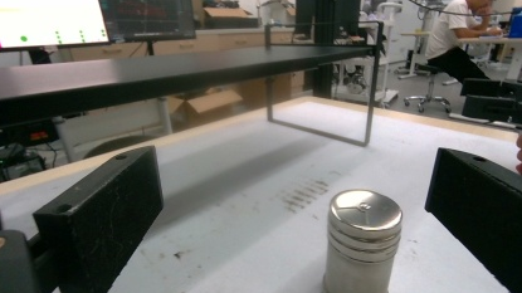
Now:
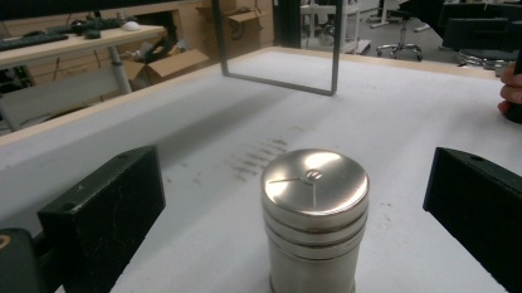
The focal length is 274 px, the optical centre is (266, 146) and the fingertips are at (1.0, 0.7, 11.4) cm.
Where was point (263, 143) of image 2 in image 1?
[307, 183]
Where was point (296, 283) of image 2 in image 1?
[347, 281]
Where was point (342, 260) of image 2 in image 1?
[382, 265]
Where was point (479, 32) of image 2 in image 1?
[492, 107]
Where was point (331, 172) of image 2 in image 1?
[376, 205]
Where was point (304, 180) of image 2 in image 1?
[359, 209]
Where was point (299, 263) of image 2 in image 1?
[352, 264]
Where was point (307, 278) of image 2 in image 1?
[356, 276]
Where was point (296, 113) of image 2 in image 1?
[334, 160]
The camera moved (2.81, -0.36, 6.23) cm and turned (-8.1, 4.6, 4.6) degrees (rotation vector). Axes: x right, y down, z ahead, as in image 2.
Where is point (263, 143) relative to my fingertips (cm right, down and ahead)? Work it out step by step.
Same point in image 1: (307, 183)
Lens distortion: small
With the camera's turn undone = (307, 183) rotated by (8.1, -4.6, -4.6) degrees = (286, 141)
Parallax in x = 286 − 263 = 23 px
Pixels from centre = 286 − 266 = 20 px
Depth = (focal length × move right − pixels from centre × move ahead) / parallax = (274 × 2.81 − 20 × 6.23) / 23 = (769.94 − 124.6) / 23 = 645.34 / 23 = 28.1 cm
Right of the camera = (x − centre x) × depth / focal length = (263 − 266) × 28.1 / 274 = -0.3 cm
Down from the camera = (y − centre y) × depth / focal length = (143 − 146) × 28.1 / 274 = -0.3 cm
Offset = (right, down, depth) − fingertips = (-0.3, -0.3, 28.1) − (1.0, 0.7, 11.4) = (-1.3, -1.0, 16.7) cm
Would closing now pinch that exact spot? no
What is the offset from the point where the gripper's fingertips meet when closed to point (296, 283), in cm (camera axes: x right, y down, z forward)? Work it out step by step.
Same point in image 1: (347, 281)
Lens distortion: small
With the camera's turn undone = (347, 281) rotated by (8.1, -4.6, -4.6) degrees = (328, 228)
Parallax in y = 228 − 283 = -55 px
Pixels from centre = 228 − 146 = 82 px
Depth = (focal length × move down − pixels from centre × move ahead) / parallax = (274 × (-0.36) − 82 × 6.23) / (-55) = (-98.64 − 510.86) / (-55) = -609.5 / (-55) = 11.1 cm
Right of the camera = (x − centre x) × depth / focal length = (296 − 266) × 11.1 / 274 = 1.2 cm
Down from the camera = (y − centre y) × depth / focal length = (283 − 146) × 11.1 / 274 = 5.5 cm
Offset = (right, down, depth) − fingertips = (1.2, 5.5, 11.1) − (1.0, 0.7, 11.4) = (0.2, 4.8, -0.3) cm
Would closing now pinch that exact spot? no
